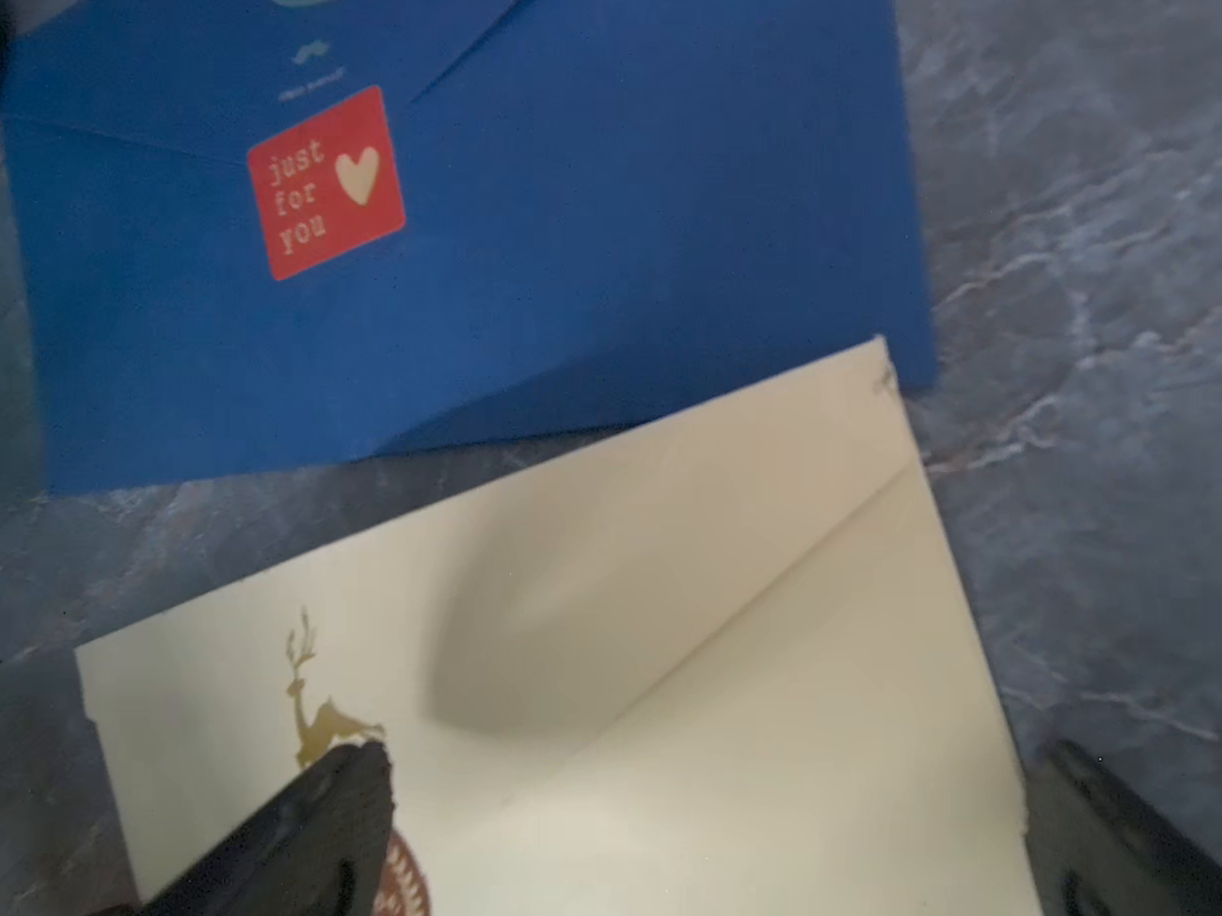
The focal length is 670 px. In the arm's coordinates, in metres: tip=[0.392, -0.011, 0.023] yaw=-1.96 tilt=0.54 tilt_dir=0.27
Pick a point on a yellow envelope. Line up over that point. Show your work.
Yellow envelope: at (654, 654)
Going straight down, the gripper lands at: (747, 715)
Gap right in the picture ≈ -0.017 m
Gap up in the picture ≈ 0.007 m
Picture right, in the arm's axes = (cos(yaw), sin(yaw)) = (cos(-1.96), sin(-1.96)) = (-0.379, -0.925)
Picture up, in the arm's axes = (-sin(yaw), cos(yaw)) = (0.925, -0.379)
Move = gap right * picture right + gap up * picture up = -0.017 * (-0.379, -0.925) + 0.007 * (0.925, -0.379) = (0.013, 0.013) m
New position = tip + move = (0.392, -0.011) + (0.013, 0.013) = (0.405, 0.002) m
Length of the move = sqrt(0.013^2 + 0.013^2) = 0.018 m
Lined up before moving (within 0.02 m)? 0.018 < 0.02, so yes
